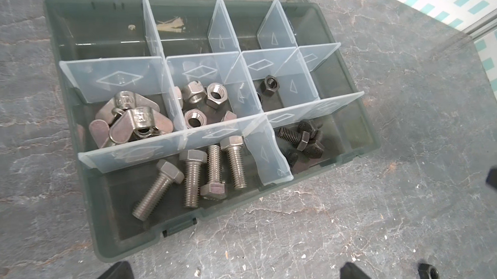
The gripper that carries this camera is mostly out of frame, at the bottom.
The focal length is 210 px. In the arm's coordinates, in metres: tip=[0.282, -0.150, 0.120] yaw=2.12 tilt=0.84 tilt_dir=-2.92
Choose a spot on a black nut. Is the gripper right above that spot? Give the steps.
Black nut: at (270, 86)
Where the gripper would land: (190, 253)
Error right in the picture ~ 0.091 m
Error up in the picture ~ 0.183 m
Picture right, in the arm's axes = (cos(yaw), sin(yaw)) = (cos(2.12), sin(2.12)) = (-0.522, 0.853)
Picture up, in the arm's axes = (-sin(yaw), cos(yaw)) = (-0.853, -0.522)
Move = error right * picture right + error up * picture up = 0.091 * (-0.522, 0.853) + 0.183 * (-0.853, -0.522) = (-0.204, -0.018) m
Goal = tip + move = (0.282, -0.150) + (-0.204, -0.018) = (0.078, -0.168) m
Distance to move = sqrt((-0.204)**2 + (-0.018)**2) = 0.205 m
Lined up (within 0.02 m)? 0.205 >= 0.02, so no
